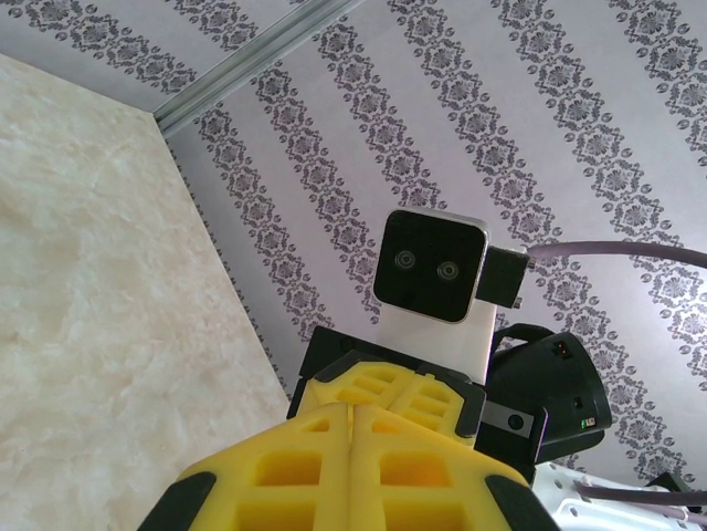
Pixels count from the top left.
Q: Find the depth of the surface at <222, 391>.
Options: 0.583 m | 1.242 m
A: 0.583 m
Q: Find the depth of the surface at <165, 114>.
Options: 3.139 m | 1.576 m | 0.791 m
A: 0.791 m
Q: Find the depth of the surface at <43, 507>.
Options: 0.330 m | 0.115 m | 0.195 m
A: 0.330 m
